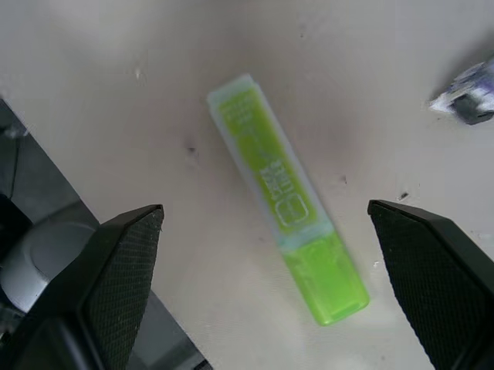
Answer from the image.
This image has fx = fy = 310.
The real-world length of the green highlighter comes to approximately 116 mm.
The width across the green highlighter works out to 23 mm.
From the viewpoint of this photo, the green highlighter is 135 mm away.
